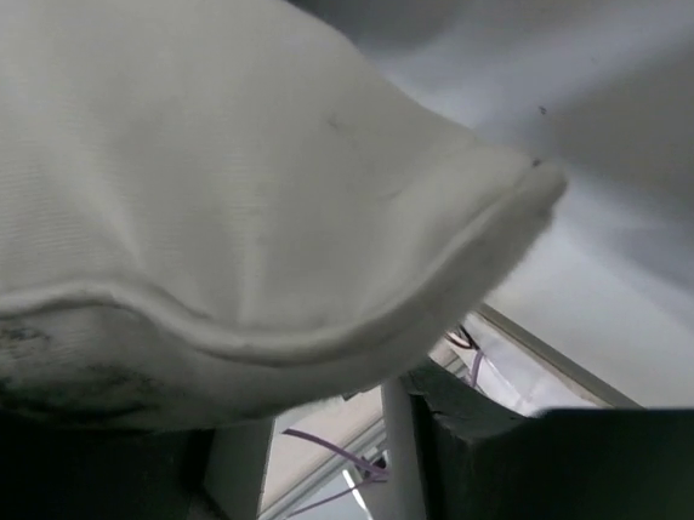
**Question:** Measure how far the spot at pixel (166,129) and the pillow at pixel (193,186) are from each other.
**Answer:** 9 mm.

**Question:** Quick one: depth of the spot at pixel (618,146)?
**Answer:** 89 mm.

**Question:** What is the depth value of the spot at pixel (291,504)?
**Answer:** 962 mm.

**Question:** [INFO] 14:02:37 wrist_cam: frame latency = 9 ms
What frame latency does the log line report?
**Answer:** The log line reports a frame latency of 9 ms.

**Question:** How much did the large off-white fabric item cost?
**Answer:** The photo doesn't show what it cost, so I can't tell.

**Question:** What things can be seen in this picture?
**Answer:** There is a large off-white fabric item with a piped edge, dark gripper parts, some purple cables, metal rails and a pale surface.

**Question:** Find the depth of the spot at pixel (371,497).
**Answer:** 1061 mm.

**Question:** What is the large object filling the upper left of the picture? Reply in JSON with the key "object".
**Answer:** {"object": "off-white cushion or pillow with a piped edge"}

